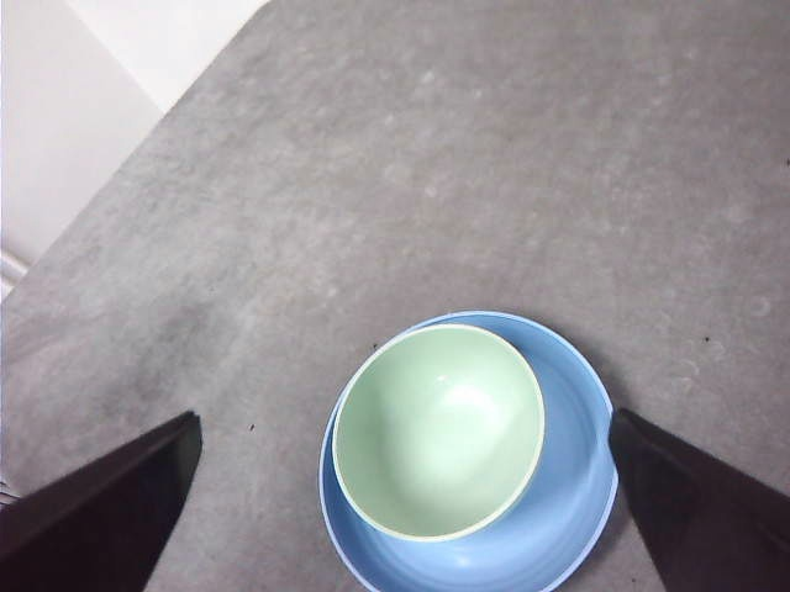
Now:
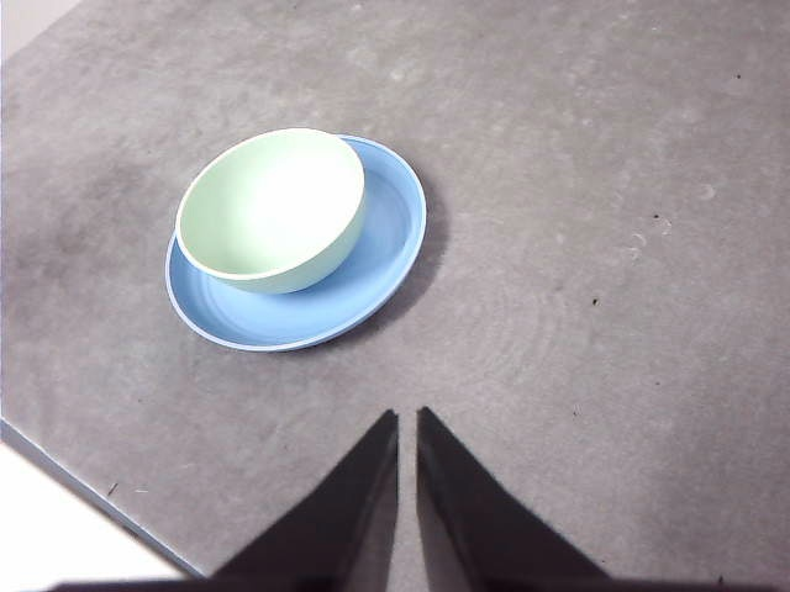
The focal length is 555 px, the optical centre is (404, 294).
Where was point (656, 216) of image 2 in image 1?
[706, 338]
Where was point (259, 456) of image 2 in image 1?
out of view
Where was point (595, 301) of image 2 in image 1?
hidden
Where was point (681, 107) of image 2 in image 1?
[727, 205]
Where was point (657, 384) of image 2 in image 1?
hidden
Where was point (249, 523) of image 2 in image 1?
out of view
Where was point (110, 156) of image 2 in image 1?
[179, 295]
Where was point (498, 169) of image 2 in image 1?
[535, 290]
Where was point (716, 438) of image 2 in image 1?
out of view
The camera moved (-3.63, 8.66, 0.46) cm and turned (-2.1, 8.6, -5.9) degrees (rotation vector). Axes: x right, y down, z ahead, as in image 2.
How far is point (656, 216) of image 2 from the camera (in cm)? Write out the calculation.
Match in image 1: (706, 338)
Lens distortion: small
With the camera's turn undone = (706, 338) rotated by (2.1, -8.6, 5.9) degrees = (600, 340)
Parallax in y = 340 - 216 = 124 px
Pixels from centre = 340 - 294 = 46 px
Depth = (focal length * move down - pixels from centre * move ahead) / parallax = (555 * 8.66 - 46 * 0.46) / 124 = (4806.3 - 21.16) / 124 = 4785.14 / 124 = 38.6 cm
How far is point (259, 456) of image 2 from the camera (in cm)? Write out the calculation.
Match in image 1: out of view, so can't triangulate
Depth by eye ~ 34.8 cm
